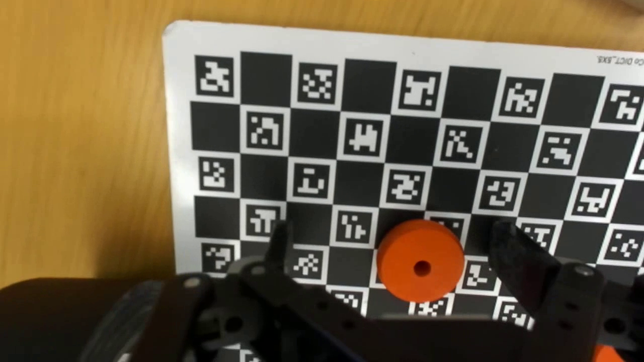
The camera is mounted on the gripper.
- depth of the checkered board
Don't use digits.
- Fifteen centimetres
- The orange disc at pixel (421, 258) is how far from the camera? Don't use digits.
- Fifteen centimetres
- Check whether the orange disc at pixel (421, 258) measures more than 6 centimetres from side to side. Write 1 for yes and 0 for no.
- 0
